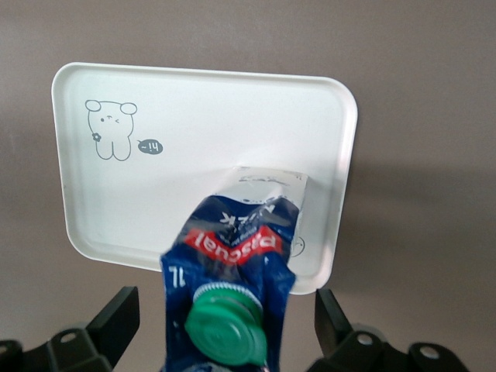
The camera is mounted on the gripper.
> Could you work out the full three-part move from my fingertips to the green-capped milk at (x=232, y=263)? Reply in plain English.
0.3 centimetres to the right, 3.1 centimetres up and 3.2 centimetres back, relative to the hand.
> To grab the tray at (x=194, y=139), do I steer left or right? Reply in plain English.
It's left for the tray at (x=194, y=139).
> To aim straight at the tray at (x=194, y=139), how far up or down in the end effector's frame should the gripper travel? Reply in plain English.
Target offset 9.1 centimetres up.
